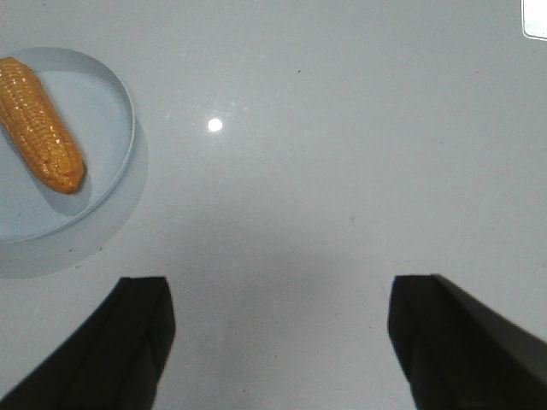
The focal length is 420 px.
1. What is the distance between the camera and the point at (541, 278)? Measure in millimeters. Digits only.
317
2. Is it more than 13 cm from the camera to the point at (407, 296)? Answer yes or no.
no
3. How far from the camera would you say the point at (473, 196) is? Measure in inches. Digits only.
13.4
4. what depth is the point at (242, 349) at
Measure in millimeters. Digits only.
302
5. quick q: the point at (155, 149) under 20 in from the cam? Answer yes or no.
yes
